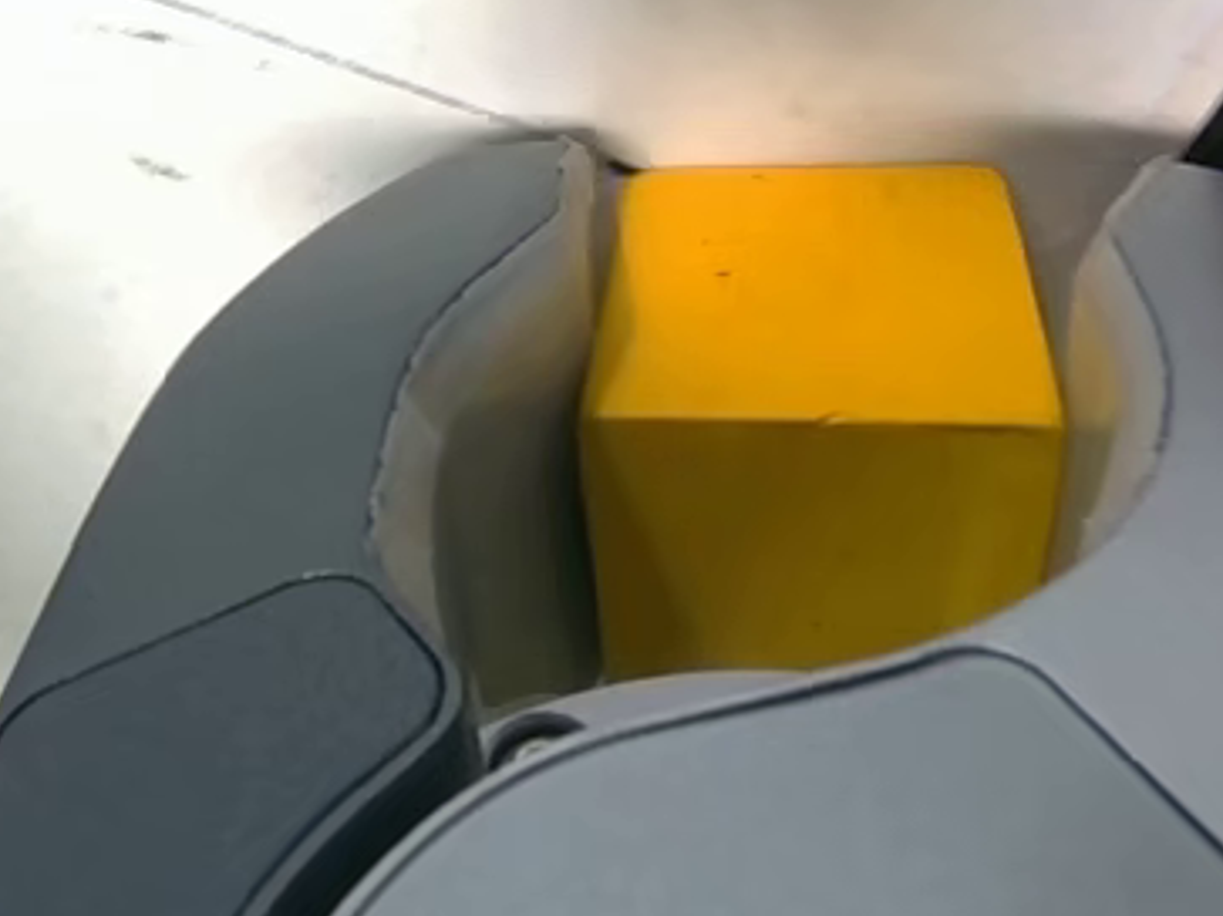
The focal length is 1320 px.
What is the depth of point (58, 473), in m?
0.177
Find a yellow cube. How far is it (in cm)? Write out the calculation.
Location: (817, 402)
Opposite edges: (583, 428), (1054, 397)
Apparent span = sqrt((1054 - 583)**2 + (428 - 397)**2) = 472 px
Actual span ~ 3.9 cm
Distance from the camera = focal length * actual span / apparent span = 1320 * 3.9 / 472 = 10.9 cm
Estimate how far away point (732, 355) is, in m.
0.115
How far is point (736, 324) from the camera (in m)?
0.118
